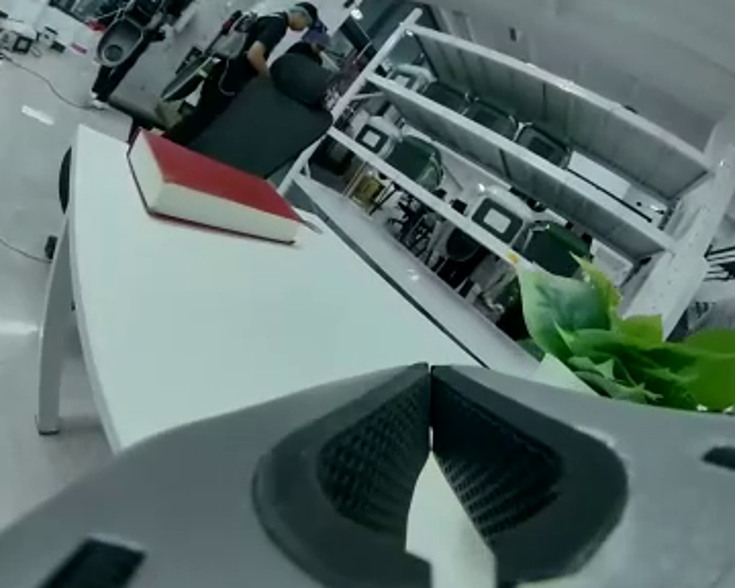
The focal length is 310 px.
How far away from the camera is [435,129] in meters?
1.724

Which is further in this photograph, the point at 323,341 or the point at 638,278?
the point at 638,278

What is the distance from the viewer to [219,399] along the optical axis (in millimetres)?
228

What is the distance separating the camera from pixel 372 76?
151.3 centimetres

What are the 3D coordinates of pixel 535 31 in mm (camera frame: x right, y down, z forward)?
(1205, -1900, 1509)

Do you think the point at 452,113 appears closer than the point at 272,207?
No

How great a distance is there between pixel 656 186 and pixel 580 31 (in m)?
1.268

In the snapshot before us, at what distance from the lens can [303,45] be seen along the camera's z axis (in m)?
2.724

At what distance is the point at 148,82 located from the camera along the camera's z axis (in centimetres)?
278.7

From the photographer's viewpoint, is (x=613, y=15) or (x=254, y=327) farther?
(x=613, y=15)

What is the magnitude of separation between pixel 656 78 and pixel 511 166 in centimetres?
130.8

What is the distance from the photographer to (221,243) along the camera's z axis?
0.400m

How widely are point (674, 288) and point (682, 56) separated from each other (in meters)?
1.572

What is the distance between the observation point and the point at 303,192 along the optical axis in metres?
1.819

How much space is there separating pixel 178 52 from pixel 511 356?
4433mm

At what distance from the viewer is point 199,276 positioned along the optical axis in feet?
1.051

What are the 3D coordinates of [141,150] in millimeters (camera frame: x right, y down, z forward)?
(-325, -179, 364)
